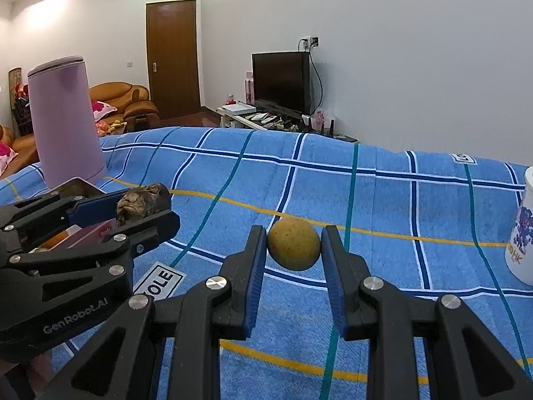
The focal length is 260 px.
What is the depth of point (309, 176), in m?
0.322
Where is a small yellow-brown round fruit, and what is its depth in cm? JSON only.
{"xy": [294, 246], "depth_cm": 11.4}
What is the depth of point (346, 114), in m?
1.632
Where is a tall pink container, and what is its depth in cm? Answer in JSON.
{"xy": [68, 144], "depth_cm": 31.3}
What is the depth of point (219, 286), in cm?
7.6
